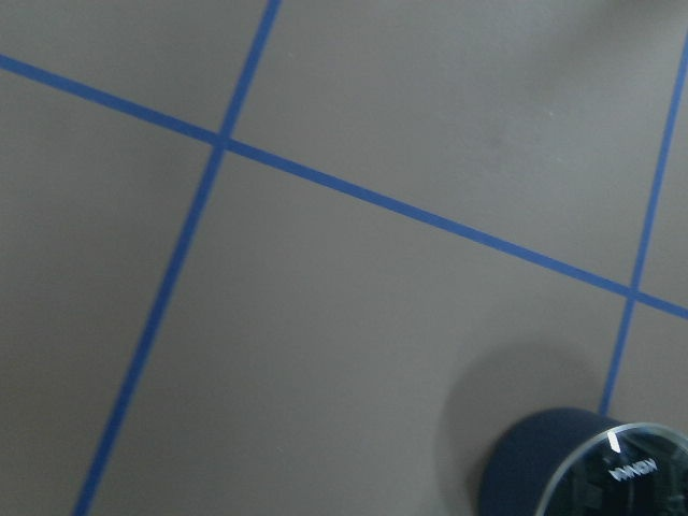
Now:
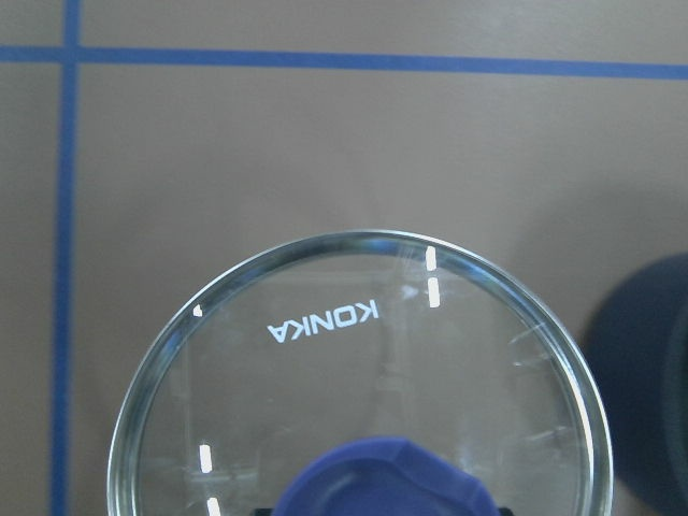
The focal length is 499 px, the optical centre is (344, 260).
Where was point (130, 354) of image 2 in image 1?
[193, 370]
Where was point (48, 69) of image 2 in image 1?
[198, 143]
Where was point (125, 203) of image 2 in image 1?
[223, 260]
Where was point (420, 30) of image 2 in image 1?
[461, 204]
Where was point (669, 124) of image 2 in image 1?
[596, 319]
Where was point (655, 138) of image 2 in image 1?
[584, 326]
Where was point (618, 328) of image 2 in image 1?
[523, 451]
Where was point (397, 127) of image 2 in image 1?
[425, 266]
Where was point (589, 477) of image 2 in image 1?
out of view
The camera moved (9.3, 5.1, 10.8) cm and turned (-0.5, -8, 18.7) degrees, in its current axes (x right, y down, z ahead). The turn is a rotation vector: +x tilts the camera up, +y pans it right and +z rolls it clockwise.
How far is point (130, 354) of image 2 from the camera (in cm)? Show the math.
Same point in image 1: (193, 370)
Lens distortion: small
Corrected for the turn = (193, 370) rotated by (0.5, 8, -18.7) degrees = (306, 393)
Disparity in x = 306 - 130 = 176 px
Pixels from centre = 306 - 344 = -38 px
Depth = (focal length * move right - pixels from centre * move ahead) / disparity = (499 * 9.3 - (-38) * 10.8) / 176 = (4640.7 - (-410.4)) / 176 = 5051.1 / 176 = 28.7 cm
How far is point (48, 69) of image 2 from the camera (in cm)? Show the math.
Same point in image 1: (198, 143)
Lens distortion: small
Corrected for the turn = (198, 143) rotated by (0.5, 8, -18.7) degrees = (241, 183)
Disparity in x = 241 - 48 = 193 px
Pixels from centre = 241 - 344 = -103 px
Depth = (focal length * move right - pixels from centre * move ahead) / disparity = (499 * 9.3 - (-103) * 10.8) / 193 = (4640.7 - (-1112.4)) / 193 = 5753.1 / 193 = 29.8 cm
